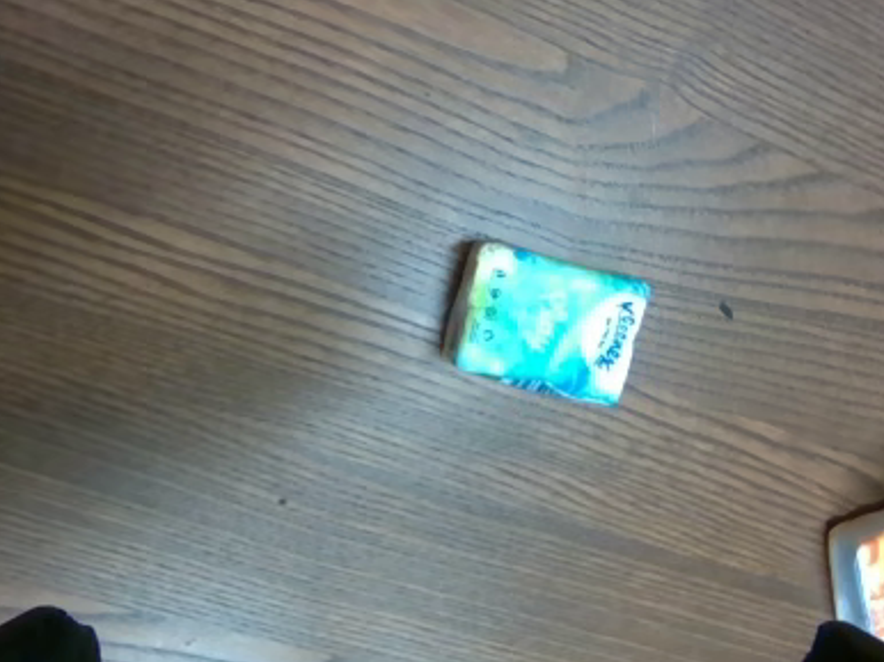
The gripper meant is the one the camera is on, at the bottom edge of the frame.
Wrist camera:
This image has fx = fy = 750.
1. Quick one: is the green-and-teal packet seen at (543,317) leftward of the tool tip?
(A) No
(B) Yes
A
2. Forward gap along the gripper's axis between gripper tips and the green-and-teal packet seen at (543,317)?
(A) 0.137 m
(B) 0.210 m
B
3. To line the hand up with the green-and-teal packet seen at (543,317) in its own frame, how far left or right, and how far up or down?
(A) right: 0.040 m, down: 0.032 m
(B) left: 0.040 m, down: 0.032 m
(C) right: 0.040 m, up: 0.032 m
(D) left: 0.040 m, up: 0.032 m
A
